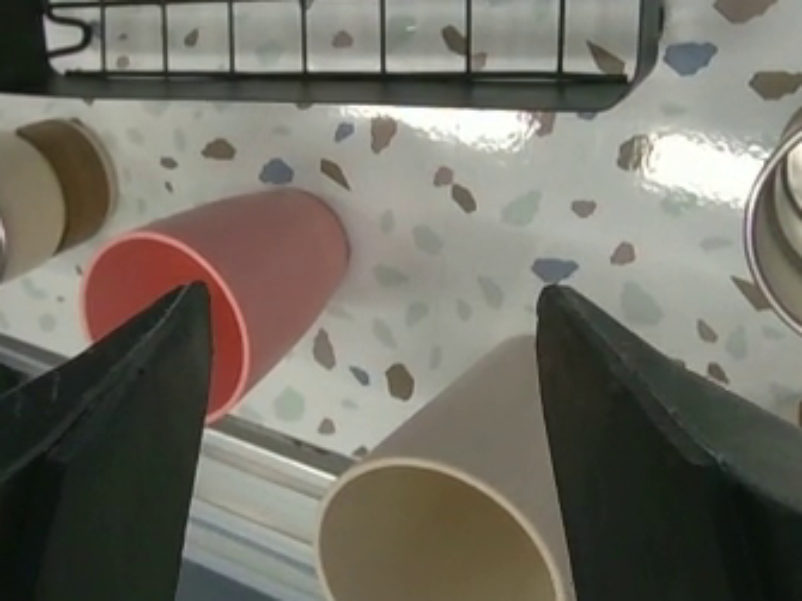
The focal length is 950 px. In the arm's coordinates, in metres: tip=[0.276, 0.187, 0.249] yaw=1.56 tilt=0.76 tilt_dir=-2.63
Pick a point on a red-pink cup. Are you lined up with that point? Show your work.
Red-pink cup: pixel (269, 252)
Where the gripper would land if lowered vertically: (646, 105)
Error right in the picture: about -0.127 m
Error up in the picture: about -0.056 m
Picture right, in the arm's axes = (cos(yaw), sin(yaw)) = (cos(1.56), sin(1.56)) = (0.011, 1.000)
Picture up, in the arm's axes = (-sin(yaw), cos(yaw)) = (-1.000, 0.011)
Move = error right * picture right + error up * picture up = -0.127 * (0.011, 1.000) + (-0.056) * (-1.000, 0.011) = (0.055, -0.128) m
New position = tip + move = (0.276, 0.187) + (0.055, -0.128) = (0.331, 0.059) m
Length of the move = sqrt(0.055^2 + (-0.128)^2) = 0.139 m
Lined up (within 0.02 m)? 0.139 >= 0.02, so no
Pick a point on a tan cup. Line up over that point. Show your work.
Tan cup: pixel (439, 544)
Where the gripper would land if lowered vertically: (646, 105)
Error right in the picture: about -0.054 m
Error up in the picture: about -0.162 m
Picture right, in the arm's axes = (cos(yaw), sin(yaw)) = (cos(1.56), sin(1.56)) = (0.011, 1.000)
Picture up, in the arm's axes = (-sin(yaw), cos(yaw)) = (-1.000, 0.011)
Move = error right * picture right + error up * picture up = -0.054 * (0.011, 1.000) + (-0.162) * (-1.000, 0.011) = (0.161, -0.056) m
New position = tip + move = (0.276, 0.187) + (0.161, -0.056) = (0.437, 0.131) m
Length of the move = sqrt(0.161^2 + (-0.056)^2) = 0.170 m
Lined up before the move (within 0.02 m)? 0.170 >= 0.02, so no
